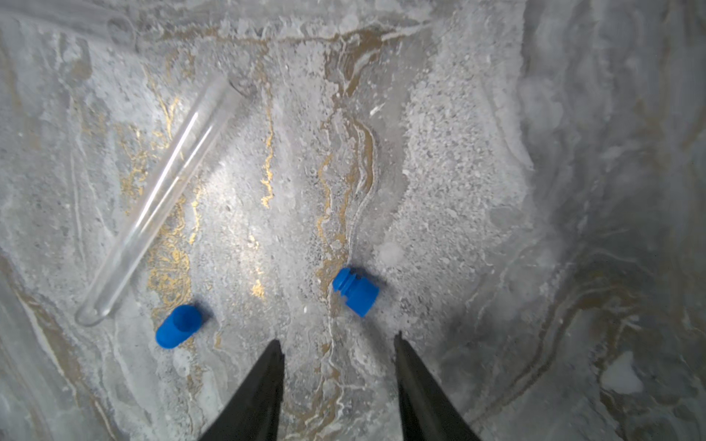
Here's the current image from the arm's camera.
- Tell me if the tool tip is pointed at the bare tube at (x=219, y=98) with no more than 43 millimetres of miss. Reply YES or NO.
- NO.
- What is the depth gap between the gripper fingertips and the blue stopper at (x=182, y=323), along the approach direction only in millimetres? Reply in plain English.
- 29 millimetres forward.
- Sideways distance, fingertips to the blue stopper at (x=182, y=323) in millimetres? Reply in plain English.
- Estimate: 85 millimetres left.
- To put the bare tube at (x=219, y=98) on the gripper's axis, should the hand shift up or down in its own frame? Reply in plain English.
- The gripper should go up.
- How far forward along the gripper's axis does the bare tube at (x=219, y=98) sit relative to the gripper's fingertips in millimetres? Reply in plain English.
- The bare tube at (x=219, y=98) is 70 millimetres ahead.
